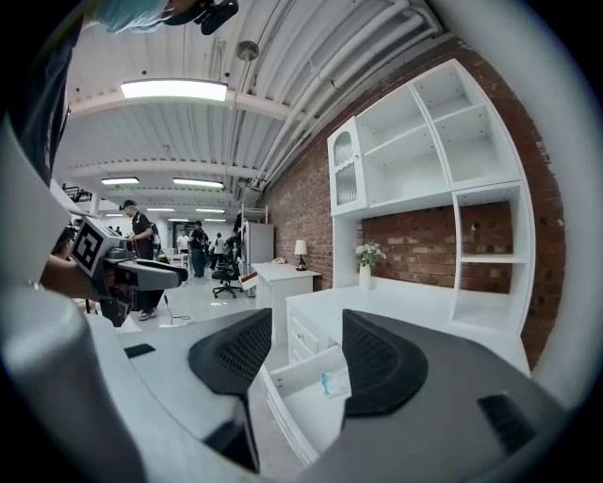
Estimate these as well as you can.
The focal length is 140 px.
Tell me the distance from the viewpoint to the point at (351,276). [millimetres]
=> It's about 1062 mm away.
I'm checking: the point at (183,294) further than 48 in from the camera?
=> Yes
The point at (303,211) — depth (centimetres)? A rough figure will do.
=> Around 200 cm.
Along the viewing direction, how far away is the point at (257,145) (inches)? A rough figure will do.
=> Estimated at 94 in.
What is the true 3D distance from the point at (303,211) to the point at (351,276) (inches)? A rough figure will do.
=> It's about 48 in.
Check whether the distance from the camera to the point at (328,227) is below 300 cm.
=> Yes
